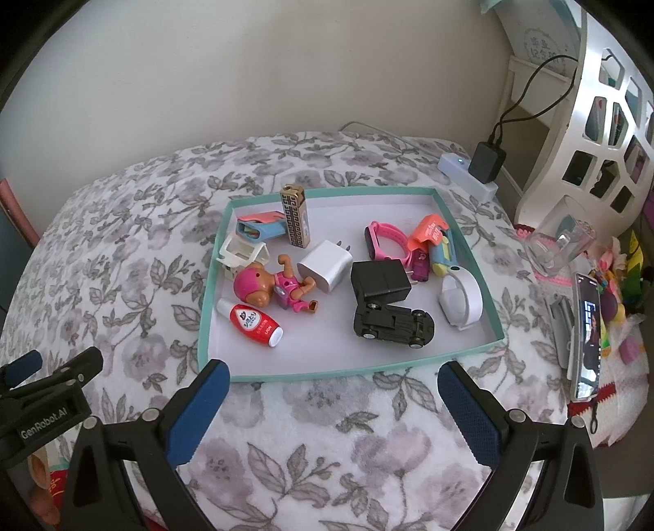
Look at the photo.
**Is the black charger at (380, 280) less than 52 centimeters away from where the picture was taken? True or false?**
True.

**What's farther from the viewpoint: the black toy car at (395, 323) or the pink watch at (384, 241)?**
It's the pink watch.

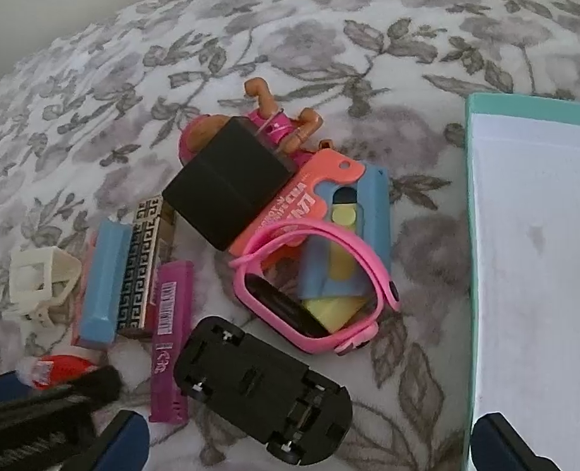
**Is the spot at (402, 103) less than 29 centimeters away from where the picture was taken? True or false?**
True.

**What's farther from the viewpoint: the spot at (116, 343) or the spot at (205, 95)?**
It's the spot at (205, 95).

